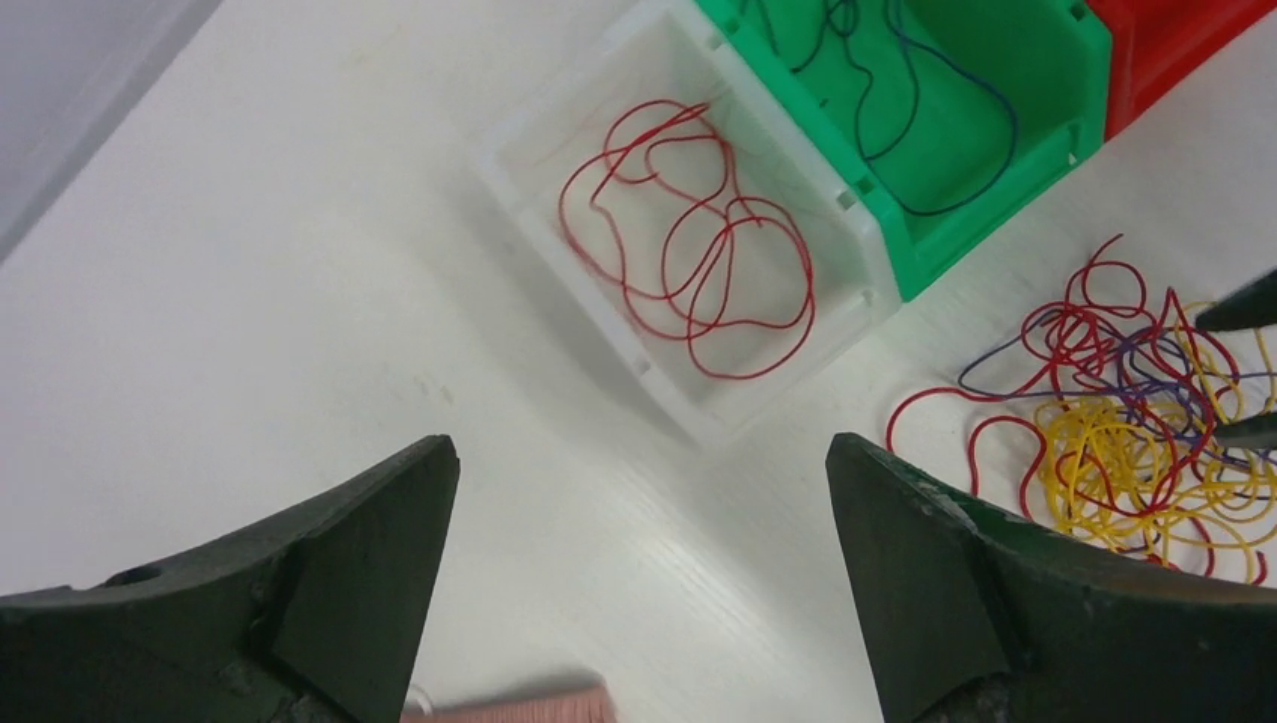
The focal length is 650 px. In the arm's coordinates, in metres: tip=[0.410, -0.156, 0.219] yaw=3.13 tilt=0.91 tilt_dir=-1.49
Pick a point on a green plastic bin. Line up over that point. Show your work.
Green plastic bin: pixel (1026, 44)
Going straight down, the gripper lands at: (682, 411)
Gap right in the picture ≈ 0.156 m
Gap up in the picture ≈ 0.165 m
Picture right, in the arm's axes = (cos(yaw), sin(yaw)) = (cos(3.13), sin(3.13)) = (-1.000, 0.012)
Picture up, in the arm's axes = (-sin(yaw), cos(yaw)) = (-0.012, -1.000)
Move = gap right × picture right + gap up × picture up = 0.156 × (-1.000, 0.012) + 0.165 × (-0.012, -1.000) = (-0.158, -0.163) m
Target = tip + move = (0.410, -0.156) + (-0.158, -0.163) = (0.252, -0.319) m
Length of the move = √((-0.158)² + (-0.163)²) = 0.227 m
Lined up before the move (within 0.02 m)? 0.227 ≥ 0.02, so no
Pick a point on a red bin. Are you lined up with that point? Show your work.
Red bin: pixel (1167, 30)
Going straight down, the gripper lands at: (682, 411)
Gap right in the picture ≈ 0.227 m
Gap up in the picture ≈ 0.176 m
Picture right, in the arm's axes = (cos(yaw), sin(yaw)) = (cos(3.13), sin(3.13)) = (-1.000, 0.012)
Picture up, in the arm's axes = (-sin(yaw), cos(yaw)) = (-0.012, -1.000)
Move = gap right × picture right + gap up × picture up = 0.227 × (-1.000, 0.012) + 0.176 × (-0.012, -1.000) = (-0.229, -0.173) m
Target = tip + move = (0.410, -0.156) + (-0.229, -0.173) = (0.181, -0.329) m
Length of the move = √((-0.229)² + (-0.173)²) = 0.287 m
Lined up (within 0.02 m)? 0.287 ≥ 0.02, so no
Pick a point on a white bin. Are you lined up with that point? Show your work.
White bin: pixel (663, 56)
Going straight down, the gripper lands at: (682, 411)
Gap right in the picture ≈ -0.009 m
Gap up in the picture ≈ 0.171 m
Picture right, in the arm's axes = (cos(yaw), sin(yaw)) = (cos(3.13), sin(3.13)) = (-1.000, 0.012)
Picture up, in the arm's axes = (-sin(yaw), cos(yaw)) = (-0.012, -1.000)
Move = gap right × picture right + gap up × picture up = -0.009 × (-1.000, 0.012) + 0.171 × (-0.012, -1.000) = (0.007, -0.171) m
Target = tip + move = (0.410, -0.156) + (0.007, -0.171) = (0.417, -0.327) m
Length of the move = √(0.007² + (-0.171)²) = 0.171 m
Lined up (within 0.02 m)? 0.171 ≥ 0.02, so no
